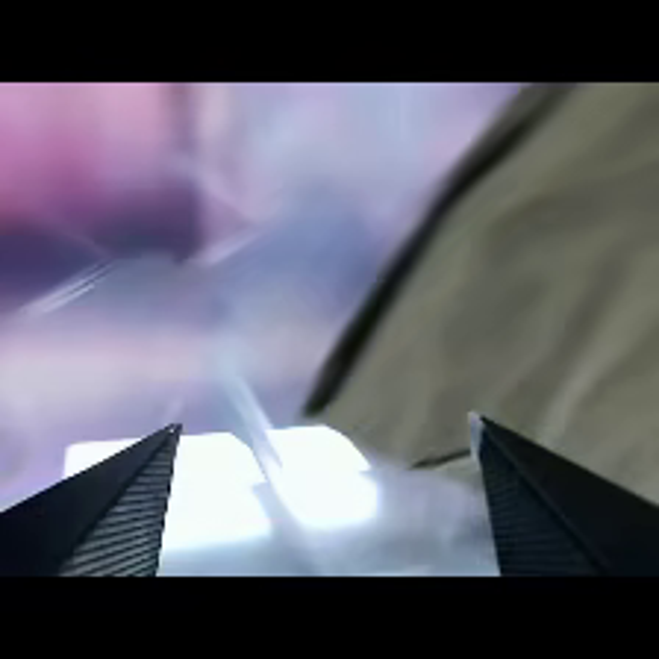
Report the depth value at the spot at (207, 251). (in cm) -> 20.6
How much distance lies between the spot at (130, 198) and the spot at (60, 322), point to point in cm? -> 4.0
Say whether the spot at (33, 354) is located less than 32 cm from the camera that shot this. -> yep
